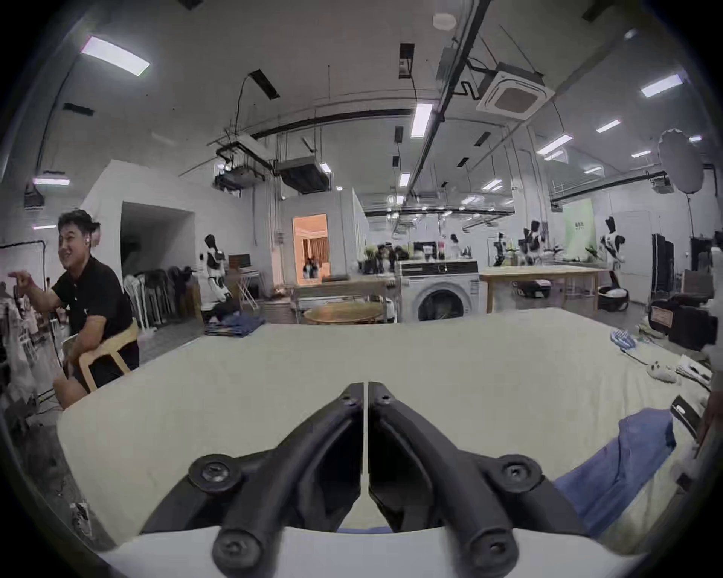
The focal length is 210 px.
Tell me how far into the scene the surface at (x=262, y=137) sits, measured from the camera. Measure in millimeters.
3389 millimeters.
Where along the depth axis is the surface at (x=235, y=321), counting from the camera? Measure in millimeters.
1012 millimeters.
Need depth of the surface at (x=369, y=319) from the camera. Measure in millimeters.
1684 millimeters.
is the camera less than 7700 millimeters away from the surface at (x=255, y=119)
Yes.
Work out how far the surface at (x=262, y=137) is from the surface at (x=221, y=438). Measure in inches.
195.0 inches.
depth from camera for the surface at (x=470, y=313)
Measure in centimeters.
146.2 centimeters.
